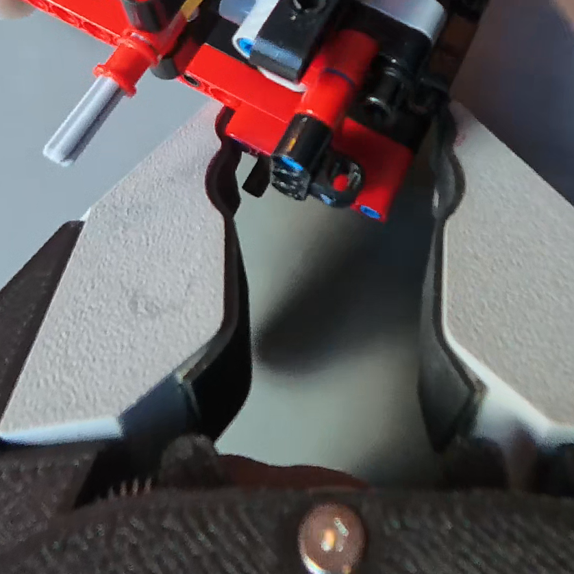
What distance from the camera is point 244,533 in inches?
2.26

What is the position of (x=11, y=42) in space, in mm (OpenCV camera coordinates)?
(-75, -67, 146)

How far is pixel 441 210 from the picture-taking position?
0.336 feet

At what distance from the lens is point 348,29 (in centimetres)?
9.0

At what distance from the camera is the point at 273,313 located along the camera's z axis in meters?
0.15

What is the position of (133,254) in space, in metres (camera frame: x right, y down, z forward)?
(-0.023, -0.006, 0.089)

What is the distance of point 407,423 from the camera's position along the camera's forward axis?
15.4 cm

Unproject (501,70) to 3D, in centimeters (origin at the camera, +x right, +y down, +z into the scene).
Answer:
(7.0, -7.0, 16.5)

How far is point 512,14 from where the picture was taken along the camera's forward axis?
0.17 metres

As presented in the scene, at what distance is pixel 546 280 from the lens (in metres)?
0.08

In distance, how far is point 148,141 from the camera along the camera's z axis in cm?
15.0

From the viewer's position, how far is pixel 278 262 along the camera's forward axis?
15.2 centimetres
